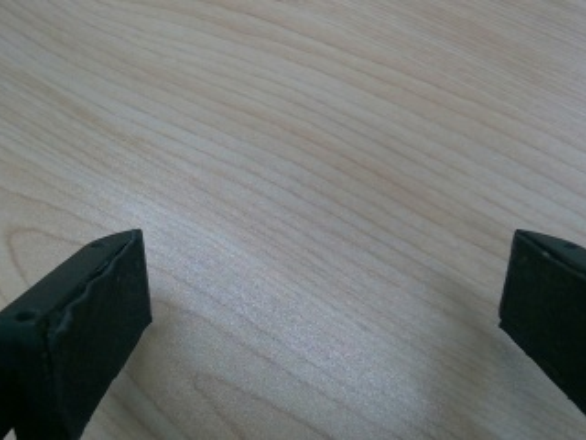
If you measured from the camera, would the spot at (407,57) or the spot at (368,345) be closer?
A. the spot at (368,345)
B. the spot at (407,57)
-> A.
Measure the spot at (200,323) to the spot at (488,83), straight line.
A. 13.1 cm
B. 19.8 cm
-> A.
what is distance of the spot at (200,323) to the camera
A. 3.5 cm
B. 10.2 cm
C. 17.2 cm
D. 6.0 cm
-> B.
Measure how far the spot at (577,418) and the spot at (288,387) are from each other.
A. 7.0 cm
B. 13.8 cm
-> A.
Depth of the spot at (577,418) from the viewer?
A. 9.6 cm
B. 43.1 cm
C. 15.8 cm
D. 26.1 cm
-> A.
